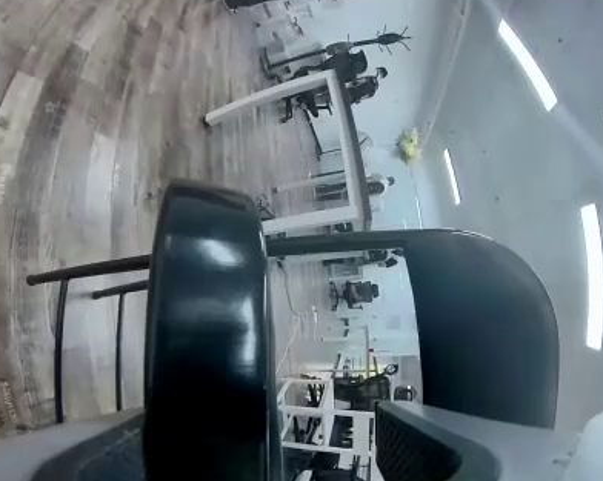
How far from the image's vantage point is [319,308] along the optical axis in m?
3.64

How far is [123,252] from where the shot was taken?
63.9cm

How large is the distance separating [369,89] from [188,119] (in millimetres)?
3487

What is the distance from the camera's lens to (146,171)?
79.8cm

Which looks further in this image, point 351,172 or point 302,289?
point 302,289

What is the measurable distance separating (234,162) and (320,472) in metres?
2.46

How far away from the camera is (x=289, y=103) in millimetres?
3114

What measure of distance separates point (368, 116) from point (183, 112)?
5281 mm

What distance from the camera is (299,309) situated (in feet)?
8.33

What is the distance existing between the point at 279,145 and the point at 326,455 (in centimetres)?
322.9

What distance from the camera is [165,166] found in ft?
2.97

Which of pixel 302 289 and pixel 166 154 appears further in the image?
pixel 302 289

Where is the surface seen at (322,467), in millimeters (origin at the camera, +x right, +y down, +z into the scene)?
(232, 1827, 1335)

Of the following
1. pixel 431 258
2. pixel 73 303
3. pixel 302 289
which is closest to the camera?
pixel 431 258

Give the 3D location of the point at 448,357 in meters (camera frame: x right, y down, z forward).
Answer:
(0.153, 0.110, 0.198)

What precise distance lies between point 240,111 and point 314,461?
103.36 inches

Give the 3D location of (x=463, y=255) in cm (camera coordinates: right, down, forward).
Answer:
(16.6, 0.9, 21.8)

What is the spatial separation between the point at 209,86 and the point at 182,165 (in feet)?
2.45

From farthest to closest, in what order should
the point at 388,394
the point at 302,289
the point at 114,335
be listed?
1. the point at 302,289
2. the point at 388,394
3. the point at 114,335

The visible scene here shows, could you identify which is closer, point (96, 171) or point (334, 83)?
point (96, 171)

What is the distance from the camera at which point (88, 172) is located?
0.55 meters

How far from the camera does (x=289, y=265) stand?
2.41 metres

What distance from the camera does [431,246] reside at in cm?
22.6
